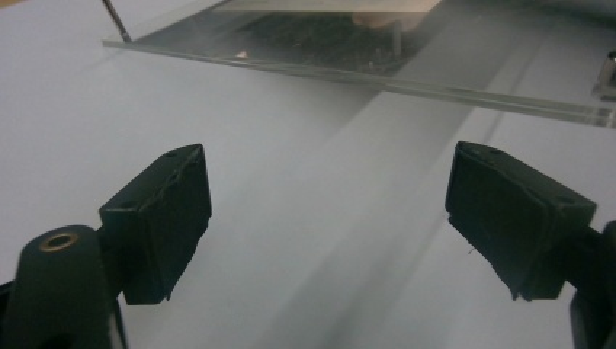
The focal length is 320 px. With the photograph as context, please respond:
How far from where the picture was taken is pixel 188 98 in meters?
0.218

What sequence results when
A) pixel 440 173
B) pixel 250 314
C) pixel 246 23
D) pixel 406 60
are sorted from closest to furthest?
1. pixel 250 314
2. pixel 440 173
3. pixel 406 60
4. pixel 246 23

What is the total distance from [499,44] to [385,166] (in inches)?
7.66

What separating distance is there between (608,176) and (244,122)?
0.722 feet

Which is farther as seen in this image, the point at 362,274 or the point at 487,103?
the point at 487,103

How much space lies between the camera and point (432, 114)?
0.215 m

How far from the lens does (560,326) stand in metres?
0.130

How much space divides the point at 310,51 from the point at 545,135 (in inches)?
7.11

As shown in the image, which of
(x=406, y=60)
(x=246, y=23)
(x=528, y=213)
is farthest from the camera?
(x=246, y=23)

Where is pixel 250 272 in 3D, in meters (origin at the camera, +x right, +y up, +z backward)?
(-0.026, -0.044, -0.141)

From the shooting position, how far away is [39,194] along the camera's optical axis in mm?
165

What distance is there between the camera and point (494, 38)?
0.940 feet

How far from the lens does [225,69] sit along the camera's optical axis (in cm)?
24.1

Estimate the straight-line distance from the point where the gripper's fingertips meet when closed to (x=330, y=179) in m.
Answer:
0.069

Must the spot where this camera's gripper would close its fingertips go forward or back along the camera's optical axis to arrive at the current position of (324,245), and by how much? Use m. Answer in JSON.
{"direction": "forward", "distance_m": 0.043}

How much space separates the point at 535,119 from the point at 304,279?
7.62 inches

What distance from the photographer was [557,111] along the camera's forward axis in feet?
0.727

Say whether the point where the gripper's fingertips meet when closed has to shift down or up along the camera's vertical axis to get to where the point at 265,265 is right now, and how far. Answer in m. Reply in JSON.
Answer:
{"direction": "down", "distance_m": 0.046}

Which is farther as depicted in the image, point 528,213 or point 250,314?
point 250,314

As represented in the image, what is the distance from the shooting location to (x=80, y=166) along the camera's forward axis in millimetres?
177

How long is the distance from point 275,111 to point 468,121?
0.130 meters

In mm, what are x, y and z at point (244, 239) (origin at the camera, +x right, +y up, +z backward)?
(-30, -31, -151)

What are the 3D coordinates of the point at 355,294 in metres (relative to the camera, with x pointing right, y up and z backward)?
(0.020, -0.052, -0.136)

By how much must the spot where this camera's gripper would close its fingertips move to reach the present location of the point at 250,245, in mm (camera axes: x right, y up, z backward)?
(-32, -38, -42)

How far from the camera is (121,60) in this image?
24.7cm

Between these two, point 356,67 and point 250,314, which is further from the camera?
point 356,67

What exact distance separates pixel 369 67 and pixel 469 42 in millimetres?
106
